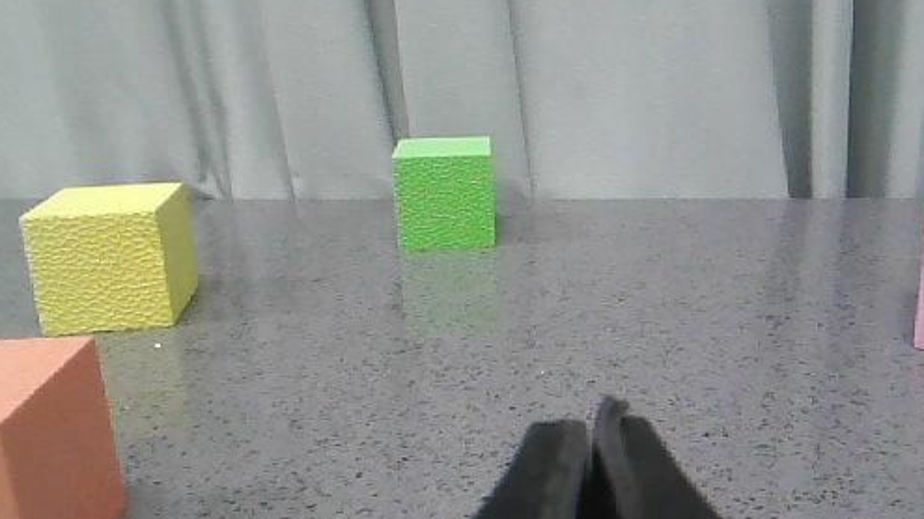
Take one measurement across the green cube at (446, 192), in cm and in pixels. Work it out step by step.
Actual span ~ 6.0 cm
Edge pixels: (396, 194), (493, 191)
Span in the image = sqrt((493 - 396)**2 + (194 - 191)**2) = 97 px
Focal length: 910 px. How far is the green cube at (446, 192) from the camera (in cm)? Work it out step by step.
Distance from the camera = focal length * actual span / span in the image = 910 * 6.0 / 97 = 56.3 cm
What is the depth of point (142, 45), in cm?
67.9
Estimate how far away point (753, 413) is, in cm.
36.3
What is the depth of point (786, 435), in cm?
34.6
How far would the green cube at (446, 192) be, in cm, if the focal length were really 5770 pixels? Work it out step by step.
Distance from the camera = focal length * actual span / span in the image = 5770 * 6.0 / 97 = 356.9 cm
